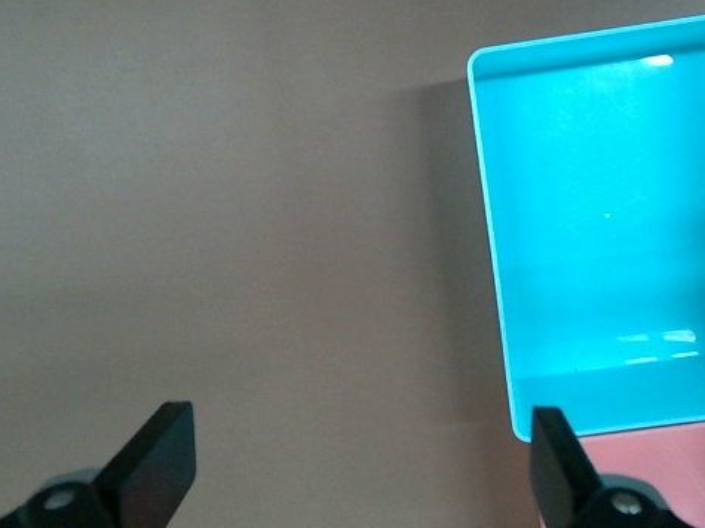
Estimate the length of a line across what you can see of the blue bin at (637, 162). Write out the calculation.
True size ≈ 31.9 cm
Edge pixels: (625, 28), (671, 423)
Size in the image = √((671 − 625)² + (423 − 28)²) = 398 px
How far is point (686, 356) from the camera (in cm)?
56.0
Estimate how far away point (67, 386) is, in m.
0.583
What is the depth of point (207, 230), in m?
0.559
